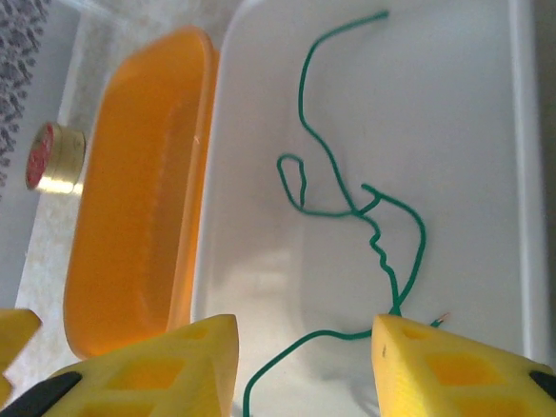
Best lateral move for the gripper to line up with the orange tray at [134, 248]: left.
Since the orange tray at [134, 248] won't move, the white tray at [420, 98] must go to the left in the image to meet it.
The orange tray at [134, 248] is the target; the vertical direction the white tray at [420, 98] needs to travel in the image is down.
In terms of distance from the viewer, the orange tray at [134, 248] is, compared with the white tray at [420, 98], farther.
